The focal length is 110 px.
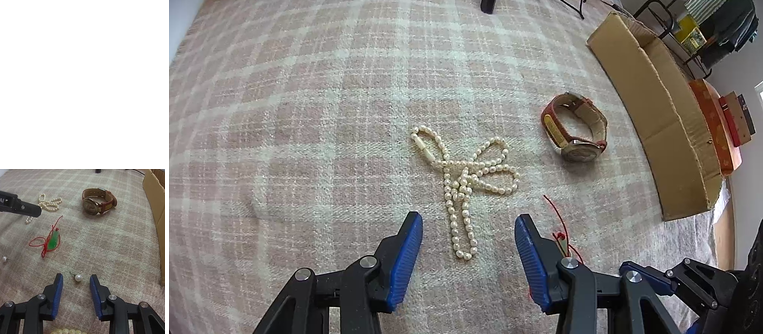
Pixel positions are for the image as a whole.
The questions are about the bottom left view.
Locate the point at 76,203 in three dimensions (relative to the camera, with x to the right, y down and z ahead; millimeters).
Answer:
(-10, -89, 187)

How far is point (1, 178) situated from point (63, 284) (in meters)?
0.560

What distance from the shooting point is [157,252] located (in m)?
0.138

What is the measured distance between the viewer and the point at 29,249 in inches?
5.90

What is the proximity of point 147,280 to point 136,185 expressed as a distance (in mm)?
231

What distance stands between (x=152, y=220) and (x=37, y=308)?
0.692 feet

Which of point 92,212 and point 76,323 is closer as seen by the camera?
point 76,323

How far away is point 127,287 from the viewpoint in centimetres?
12.2

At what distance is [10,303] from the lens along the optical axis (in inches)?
2.45

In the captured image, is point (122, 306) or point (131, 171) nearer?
point (122, 306)

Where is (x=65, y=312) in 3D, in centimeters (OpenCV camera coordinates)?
(-1.9, 7.2, 11.4)

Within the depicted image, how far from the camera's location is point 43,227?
0.544 feet

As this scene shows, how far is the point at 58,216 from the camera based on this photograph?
0.174 m

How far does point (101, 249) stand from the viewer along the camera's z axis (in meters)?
0.145

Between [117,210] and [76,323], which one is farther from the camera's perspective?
[117,210]

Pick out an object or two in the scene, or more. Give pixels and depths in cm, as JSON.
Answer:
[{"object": "pearl earring", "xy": [78, 277], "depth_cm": 12.7}, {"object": "brown-strapped watch", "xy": [96, 203], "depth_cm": 15.5}, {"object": "cardboard box", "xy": [161, 217], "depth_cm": 12.8}]

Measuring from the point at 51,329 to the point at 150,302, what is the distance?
129 mm

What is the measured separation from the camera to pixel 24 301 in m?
0.119
